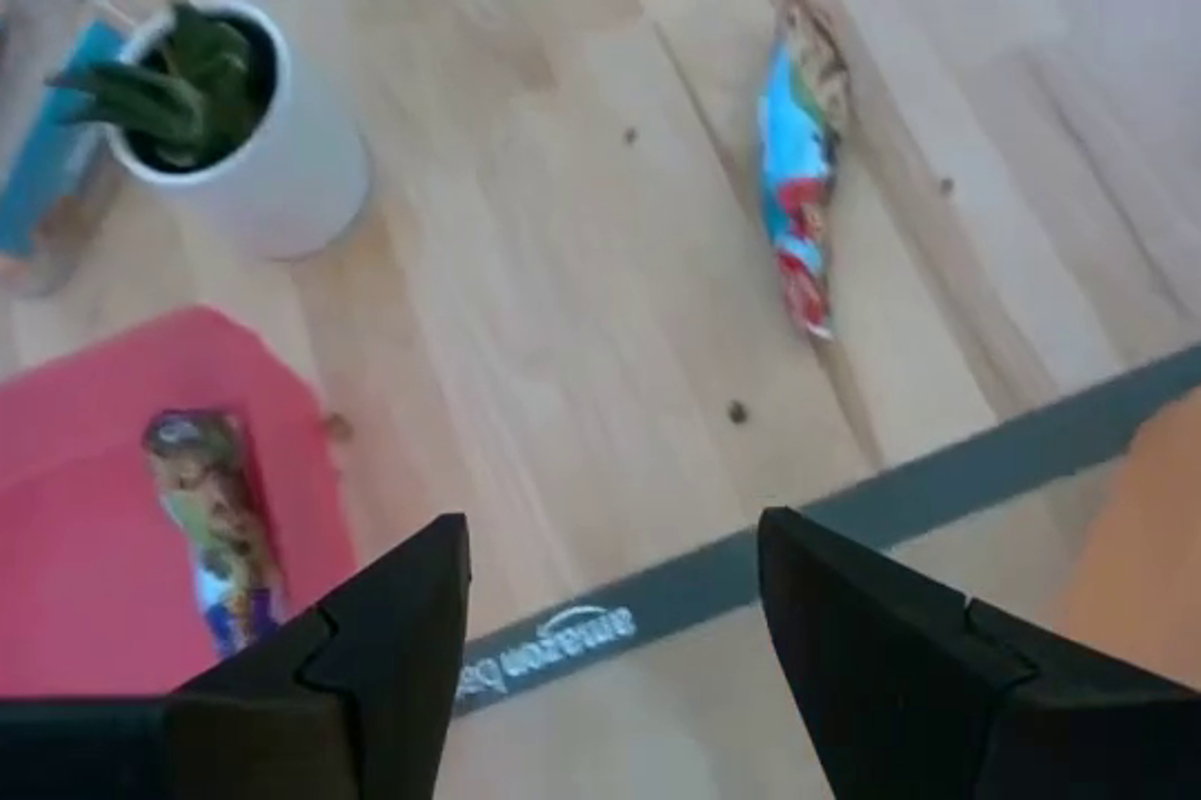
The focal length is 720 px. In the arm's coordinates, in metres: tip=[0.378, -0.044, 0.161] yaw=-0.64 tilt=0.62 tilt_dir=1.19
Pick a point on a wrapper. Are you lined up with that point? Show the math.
Wrapper: at (806, 98)
Going straight down, the gripper lands at: (651, 567)
Offset right in the image ≈ 0.065 m
Offset up in the image ≈ 0.167 m
Image right, in the arm's axes = (cos(yaw), sin(yaw)) = (cos(-0.64), sin(-0.64)) = (0.802, -0.597)
Image up, in the arm's axes = (-sin(yaw), cos(yaw)) = (0.597, 0.802)
Move = offset right × image right + offset up × image up = 0.065 × (0.802, -0.597) + 0.167 × (0.597, 0.802) = (0.152, 0.095) m
New position = tip + move = (0.378, -0.044) + (0.152, 0.095) = (0.530, 0.051) m
Distance to move = √(0.152² + 0.095²) = 0.179 m
Lined up (within 0.02 m)? 0.179 ≥ 0.02, so no
